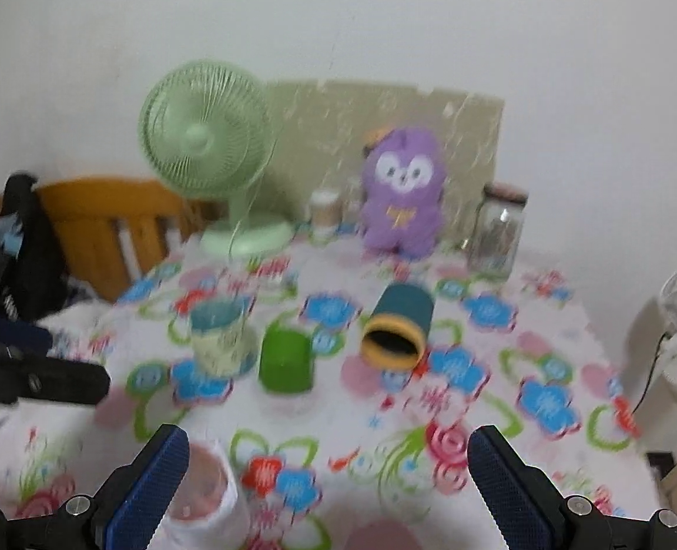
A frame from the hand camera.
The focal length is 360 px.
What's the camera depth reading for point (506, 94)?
Its depth is about 53.1 centimetres.

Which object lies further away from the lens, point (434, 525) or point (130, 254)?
Point (130, 254) is more distant.

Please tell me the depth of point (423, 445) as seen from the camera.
28.4 centimetres from the camera.

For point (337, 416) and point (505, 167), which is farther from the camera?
Point (505, 167), by depth.

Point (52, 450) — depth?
Looks like 24.3 centimetres.

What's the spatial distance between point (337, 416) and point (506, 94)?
I'd say 58.4 centimetres.

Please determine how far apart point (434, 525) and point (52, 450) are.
Close to 36.3 centimetres.

